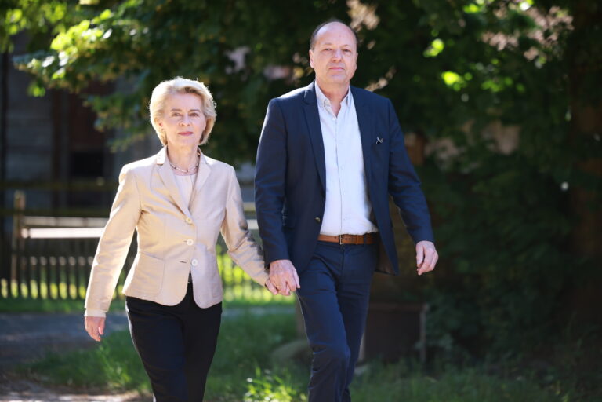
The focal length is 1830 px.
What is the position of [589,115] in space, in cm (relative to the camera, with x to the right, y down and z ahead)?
(227, -68, 1439)

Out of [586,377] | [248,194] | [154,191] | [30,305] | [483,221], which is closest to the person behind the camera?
[154,191]

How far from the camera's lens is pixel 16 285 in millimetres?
23641

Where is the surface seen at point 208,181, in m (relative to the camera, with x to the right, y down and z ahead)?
(-0.41, -0.09, 8.12)

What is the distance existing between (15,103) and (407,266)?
747 inches

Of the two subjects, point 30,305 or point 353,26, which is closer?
point 353,26

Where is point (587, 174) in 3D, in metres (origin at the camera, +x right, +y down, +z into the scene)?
(2.16, -0.20, 13.80)

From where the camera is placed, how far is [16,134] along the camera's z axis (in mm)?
33125

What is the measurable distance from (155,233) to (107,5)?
8708 millimetres

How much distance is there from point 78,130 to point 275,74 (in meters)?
17.3

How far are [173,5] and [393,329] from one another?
10.8 feet

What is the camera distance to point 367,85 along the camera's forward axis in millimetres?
14492

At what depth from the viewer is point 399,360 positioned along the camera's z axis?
1487cm

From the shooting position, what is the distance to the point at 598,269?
1442 cm

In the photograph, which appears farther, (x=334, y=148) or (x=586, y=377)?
(x=586, y=377)

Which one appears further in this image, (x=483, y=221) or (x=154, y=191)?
(x=483, y=221)

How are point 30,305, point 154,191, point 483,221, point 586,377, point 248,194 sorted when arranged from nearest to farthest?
1. point 154,191
2. point 586,377
3. point 483,221
4. point 30,305
5. point 248,194

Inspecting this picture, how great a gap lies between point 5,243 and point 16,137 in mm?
9076

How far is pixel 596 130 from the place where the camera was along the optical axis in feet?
47.1

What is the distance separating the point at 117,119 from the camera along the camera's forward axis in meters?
16.2

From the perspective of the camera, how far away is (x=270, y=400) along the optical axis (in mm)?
11687

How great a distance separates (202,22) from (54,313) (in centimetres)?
799

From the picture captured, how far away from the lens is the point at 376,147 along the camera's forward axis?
8570 mm
